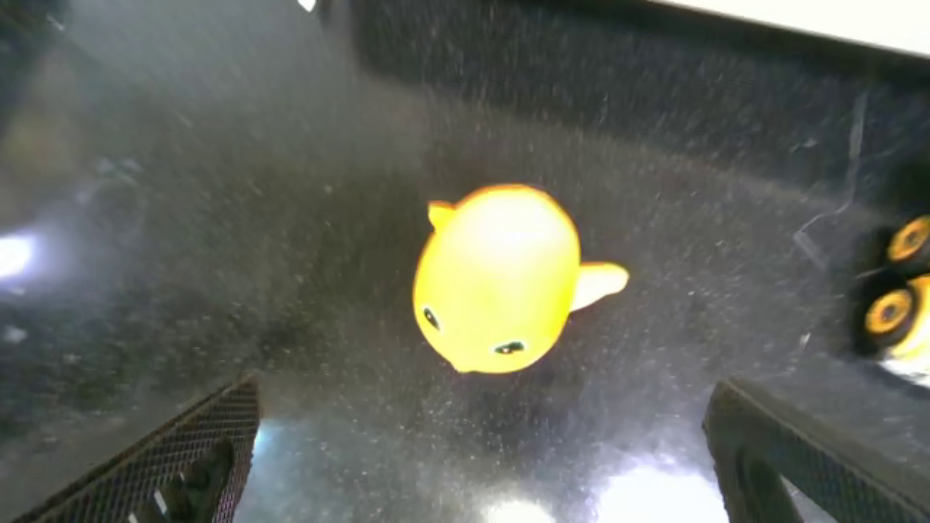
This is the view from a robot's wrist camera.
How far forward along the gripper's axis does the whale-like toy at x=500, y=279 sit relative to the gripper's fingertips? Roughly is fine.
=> Estimated 7 cm.
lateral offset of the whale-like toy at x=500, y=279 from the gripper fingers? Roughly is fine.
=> 1 cm to the right.
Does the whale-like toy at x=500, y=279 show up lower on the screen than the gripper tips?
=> No.
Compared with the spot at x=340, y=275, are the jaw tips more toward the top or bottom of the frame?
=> The jaw tips are closer to the bottom edge than the spot at x=340, y=275.
